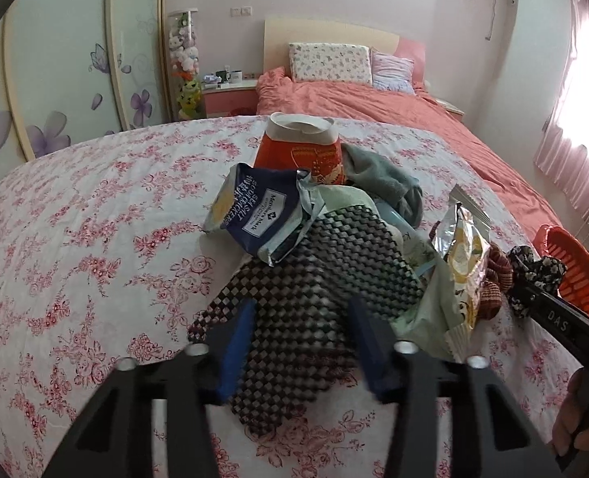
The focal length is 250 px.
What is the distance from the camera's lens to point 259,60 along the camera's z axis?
5.733ft

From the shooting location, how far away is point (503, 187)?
84.5cm

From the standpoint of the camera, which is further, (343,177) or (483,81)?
(483,81)

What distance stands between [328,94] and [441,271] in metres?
1.622

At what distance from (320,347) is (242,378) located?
4.0 centimetres

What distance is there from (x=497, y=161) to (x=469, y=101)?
1804 millimetres

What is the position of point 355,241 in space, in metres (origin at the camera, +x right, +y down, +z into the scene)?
(0.037, 0.002, 0.151)

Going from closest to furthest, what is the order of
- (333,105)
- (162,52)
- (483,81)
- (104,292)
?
(104,292), (333,105), (162,52), (483,81)

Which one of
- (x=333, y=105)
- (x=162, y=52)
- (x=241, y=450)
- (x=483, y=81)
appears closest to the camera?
(x=241, y=450)

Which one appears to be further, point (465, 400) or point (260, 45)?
point (260, 45)

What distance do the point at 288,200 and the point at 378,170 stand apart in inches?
4.59

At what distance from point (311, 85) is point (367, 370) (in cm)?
185.5

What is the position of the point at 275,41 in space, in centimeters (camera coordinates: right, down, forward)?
(-16.7, -160.9, 157.5)

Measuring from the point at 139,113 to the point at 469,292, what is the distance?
1.983 m

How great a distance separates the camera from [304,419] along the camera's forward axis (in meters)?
0.114

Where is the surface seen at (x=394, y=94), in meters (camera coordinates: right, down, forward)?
(0.785, -1.155, 1.636)

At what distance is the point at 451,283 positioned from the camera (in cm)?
12.4

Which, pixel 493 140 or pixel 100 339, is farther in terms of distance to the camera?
pixel 493 140

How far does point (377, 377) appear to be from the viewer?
65 millimetres

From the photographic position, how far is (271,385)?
0.098 m

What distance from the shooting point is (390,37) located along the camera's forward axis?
1.589 meters

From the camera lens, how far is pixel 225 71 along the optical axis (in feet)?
5.588

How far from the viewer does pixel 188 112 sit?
6.034 feet
